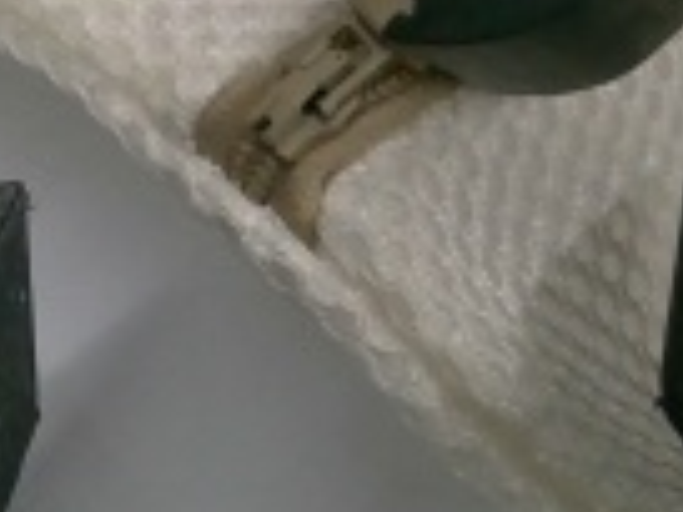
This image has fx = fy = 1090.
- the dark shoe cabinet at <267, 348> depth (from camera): Not in view
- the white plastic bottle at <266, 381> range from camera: Not visible
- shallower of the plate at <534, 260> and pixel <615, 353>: Not visible
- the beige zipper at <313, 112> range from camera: 0.090 m
